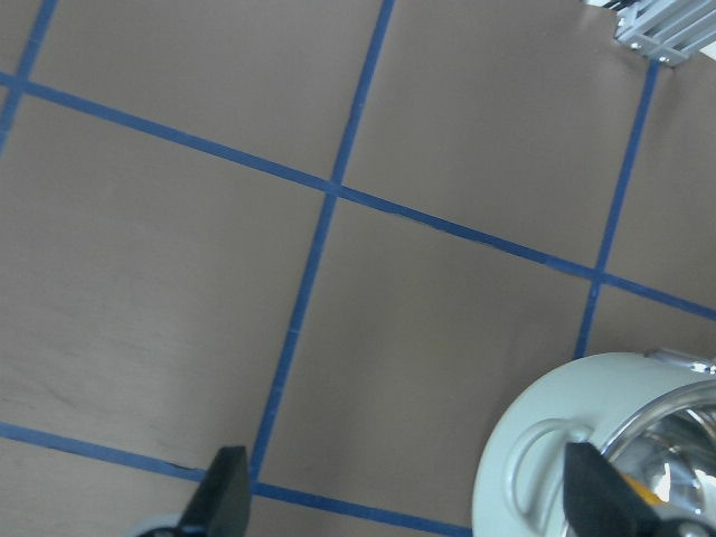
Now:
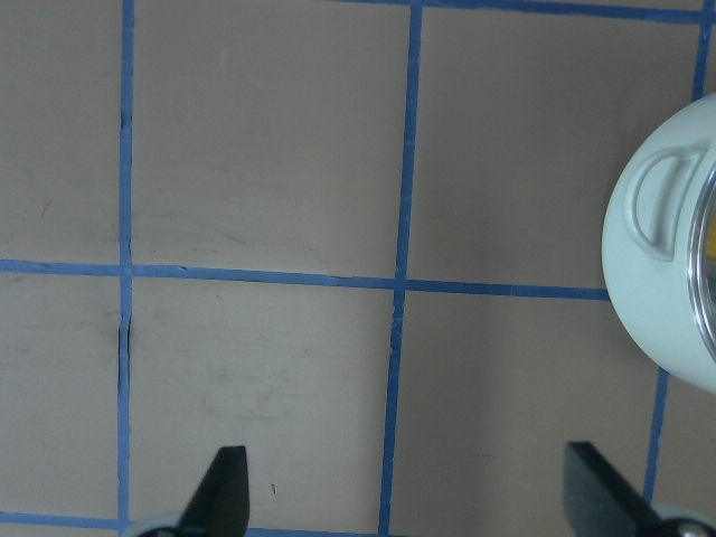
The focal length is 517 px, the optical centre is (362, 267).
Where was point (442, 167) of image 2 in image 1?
[324, 363]
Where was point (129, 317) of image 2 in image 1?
out of view
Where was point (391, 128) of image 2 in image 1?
[278, 310]
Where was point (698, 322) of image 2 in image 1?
out of view
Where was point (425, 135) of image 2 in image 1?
[313, 326]
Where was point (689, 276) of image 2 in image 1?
out of view
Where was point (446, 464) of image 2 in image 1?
out of view
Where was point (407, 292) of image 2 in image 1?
[255, 497]
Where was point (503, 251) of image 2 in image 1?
[370, 468]
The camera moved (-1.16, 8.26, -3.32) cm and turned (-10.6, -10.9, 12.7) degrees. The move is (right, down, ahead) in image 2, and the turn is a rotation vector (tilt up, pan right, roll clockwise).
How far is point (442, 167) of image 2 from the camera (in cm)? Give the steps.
Match in image 1: (324, 363)
Lens distortion: small
With the camera's turn undone = (324, 363) rotated by (10.6, 10.9, -12.7) degrees = (433, 262)
Shift in y = 262 − 167 = 95 px
Pixels from centre = 262 − 267 = -5 px
Depth = (focal length × move down − pixels from centre × move ahead) ÷ shift = (517 × 8.26 − (-5) × (-3.32)) ÷ 95 = (4270.42 − 16.6) ÷ 95 = 4253.82 ÷ 95 = 44.8 cm
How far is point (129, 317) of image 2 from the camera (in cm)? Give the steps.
Match in image 1: out of view, so can't triangulate
Estimated depth ≈ 45.9 cm
